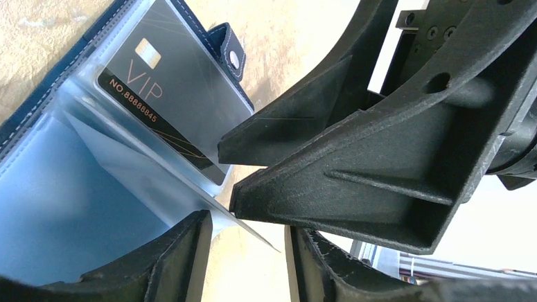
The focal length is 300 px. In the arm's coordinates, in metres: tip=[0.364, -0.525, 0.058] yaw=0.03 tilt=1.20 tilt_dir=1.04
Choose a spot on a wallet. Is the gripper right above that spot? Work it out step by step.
Wallet: pixel (95, 167)
Going straight down, the gripper lands at: (228, 216)
Offset right in the picture ≈ -0.056 m
Offset up in the picture ≈ 0.023 m
Picture right, in the arm's axes = (cos(yaw), sin(yaw)) = (cos(0.03), sin(0.03)) = (1.000, 0.030)
Picture up, in the arm's axes = (-sin(yaw), cos(yaw)) = (-0.030, 1.000)
Move = offset right × picture right + offset up × picture up = -0.056 × (1.000, 0.030) + 0.023 × (-0.030, 1.000) = (-0.057, 0.021) m
New position = tip + move = (0.364, -0.525) + (-0.057, 0.021) = (0.307, -0.504) m
Length of the move = √((-0.057)² + 0.021²) = 0.061 m
Lined up (within 0.02 m)? 0.061 ≥ 0.02, so no
